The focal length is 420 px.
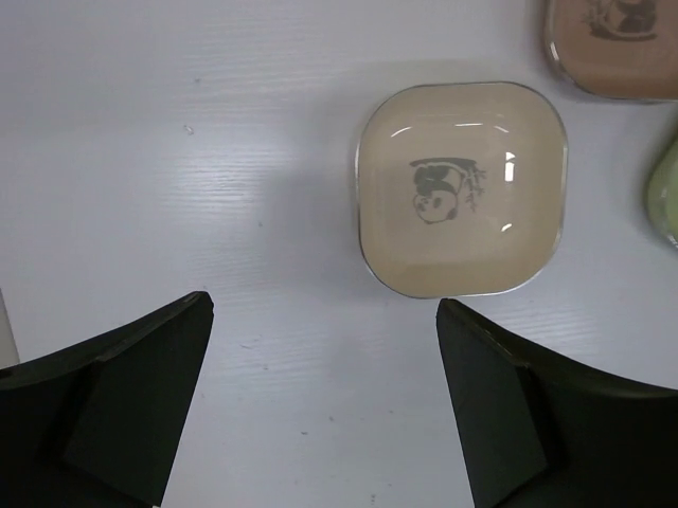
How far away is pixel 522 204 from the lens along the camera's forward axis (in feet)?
1.046

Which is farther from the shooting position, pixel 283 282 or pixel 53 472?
pixel 283 282

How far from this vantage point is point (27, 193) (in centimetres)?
29.2

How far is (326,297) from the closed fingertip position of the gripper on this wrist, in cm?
17.7

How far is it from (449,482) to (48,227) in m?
0.391

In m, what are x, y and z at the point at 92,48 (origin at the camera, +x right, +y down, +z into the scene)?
(-0.165, -0.140, 0.275)

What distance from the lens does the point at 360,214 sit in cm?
30.7

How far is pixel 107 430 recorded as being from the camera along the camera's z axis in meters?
0.086

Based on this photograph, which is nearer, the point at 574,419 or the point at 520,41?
the point at 574,419

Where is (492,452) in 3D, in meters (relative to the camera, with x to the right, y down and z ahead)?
(0.035, 0.045, 0.095)

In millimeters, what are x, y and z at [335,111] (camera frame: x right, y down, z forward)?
(-3, -104, 295)

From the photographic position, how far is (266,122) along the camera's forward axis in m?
0.293

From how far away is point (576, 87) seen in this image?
301 mm

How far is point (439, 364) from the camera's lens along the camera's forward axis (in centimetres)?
34.5

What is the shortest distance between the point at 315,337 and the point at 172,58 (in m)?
0.226

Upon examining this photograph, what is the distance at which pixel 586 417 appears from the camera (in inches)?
2.33

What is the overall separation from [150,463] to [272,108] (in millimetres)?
244

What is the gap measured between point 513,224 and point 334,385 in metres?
0.192

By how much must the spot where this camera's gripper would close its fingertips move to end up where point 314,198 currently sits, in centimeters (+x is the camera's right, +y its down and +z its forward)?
(-1.2, -6.0, 15.8)

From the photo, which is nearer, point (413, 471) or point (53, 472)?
point (53, 472)

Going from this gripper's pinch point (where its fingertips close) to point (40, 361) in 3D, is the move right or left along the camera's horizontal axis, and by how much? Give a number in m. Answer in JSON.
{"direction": "left", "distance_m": 0.057}

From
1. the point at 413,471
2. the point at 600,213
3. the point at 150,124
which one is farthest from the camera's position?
the point at 413,471

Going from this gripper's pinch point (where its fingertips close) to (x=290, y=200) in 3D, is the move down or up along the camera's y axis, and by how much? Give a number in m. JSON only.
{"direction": "up", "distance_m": 0.059}

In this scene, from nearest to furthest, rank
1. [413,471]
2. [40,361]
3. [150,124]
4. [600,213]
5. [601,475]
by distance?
[601,475] < [40,361] < [150,124] < [600,213] < [413,471]

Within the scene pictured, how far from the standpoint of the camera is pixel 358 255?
31.9 centimetres

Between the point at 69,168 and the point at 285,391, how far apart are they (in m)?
0.232
